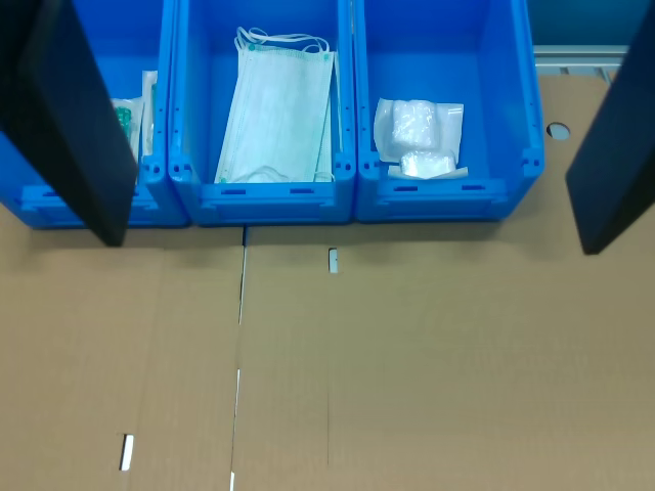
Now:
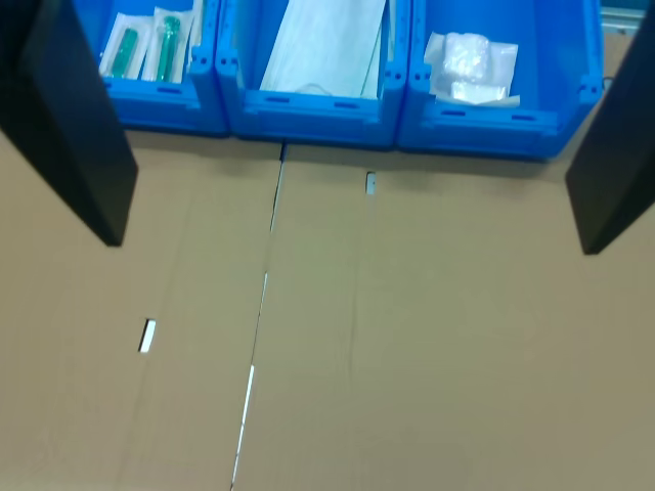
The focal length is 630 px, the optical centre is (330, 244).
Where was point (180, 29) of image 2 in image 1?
[132, 118]
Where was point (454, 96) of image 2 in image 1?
[405, 172]
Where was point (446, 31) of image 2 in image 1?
[393, 97]
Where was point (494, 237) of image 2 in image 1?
[457, 305]
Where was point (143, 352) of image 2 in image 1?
[124, 470]
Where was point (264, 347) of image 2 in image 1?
[243, 447]
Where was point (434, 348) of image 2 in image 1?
[409, 429]
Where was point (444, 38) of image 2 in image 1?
[392, 104]
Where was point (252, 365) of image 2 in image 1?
[232, 472]
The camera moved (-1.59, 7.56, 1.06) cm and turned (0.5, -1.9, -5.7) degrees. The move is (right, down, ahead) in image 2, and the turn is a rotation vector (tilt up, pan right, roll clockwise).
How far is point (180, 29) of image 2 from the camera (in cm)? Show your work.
In image 1: (132, 118)
Lens distortion: small
With the camera's turn undone = (132, 118) rotated by (-0.5, 1.9, 5.7) degrees = (168, 107)
Disparity in y = 107 - 29 = 78 px
Pixels from centre = 107 - 244 = -137 px
Depth = (focal length · move down - pixels from centre · move ahead) / disparity = (630 · 7.56 - (-137) · 1.06) / 78 = (4762.8 - (-145.22)) / 78 = 4908.02 / 78 = 62.9 cm
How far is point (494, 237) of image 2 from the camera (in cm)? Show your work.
In image 1: (457, 305)
Lens distortion: small
With the camera's turn undone = (457, 305) rotated by (-0.5, 1.9, 5.7) degrees = (472, 324)
Disparity in y = 324 - 237 = 87 px
Pixels from centre = 324 - 244 = 80 px
Depth = (focal length · move down - pixels from centre · move ahead) / disparity = (630 · 7.56 - 80 · 1.06) / 87 = (4762.8 - 84.8) / 87 = 4678 / 87 = 53.8 cm
